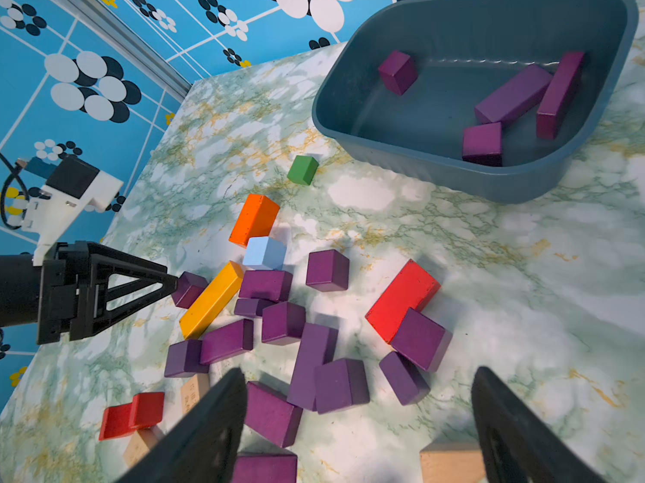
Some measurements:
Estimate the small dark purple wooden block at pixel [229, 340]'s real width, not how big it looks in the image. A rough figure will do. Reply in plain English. Side to side, the width of the small dark purple wooden block at pixel [229, 340] is about 31 millimetres.
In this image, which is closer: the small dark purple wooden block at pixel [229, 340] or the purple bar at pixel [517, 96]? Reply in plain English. In the depth comparison of the small dark purple wooden block at pixel [229, 340] and the purple bar at pixel [517, 96], the closer one is the purple bar.
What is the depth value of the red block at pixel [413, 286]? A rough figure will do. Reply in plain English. Along the camera's viewing axis, the red block at pixel [413, 286] is 230 millimetres out.
